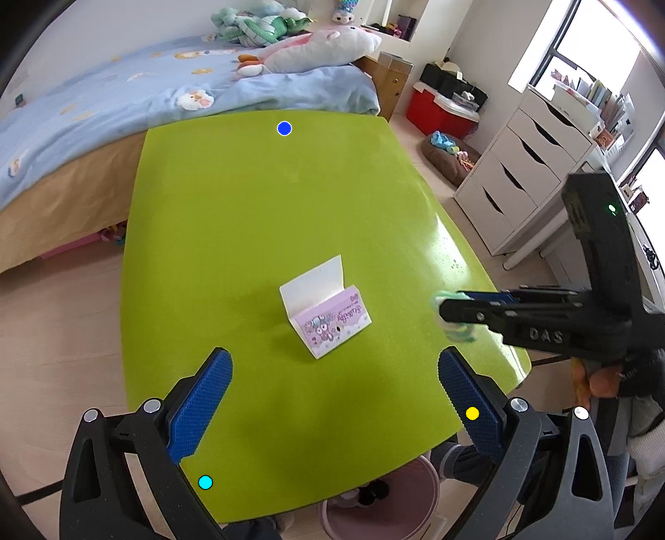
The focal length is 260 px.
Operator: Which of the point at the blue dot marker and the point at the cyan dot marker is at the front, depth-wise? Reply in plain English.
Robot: The point at the cyan dot marker.
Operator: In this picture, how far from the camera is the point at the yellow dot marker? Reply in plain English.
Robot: About 7.4 cm from the camera.
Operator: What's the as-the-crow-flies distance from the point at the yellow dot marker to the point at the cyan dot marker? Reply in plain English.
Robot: About 20.1 cm.
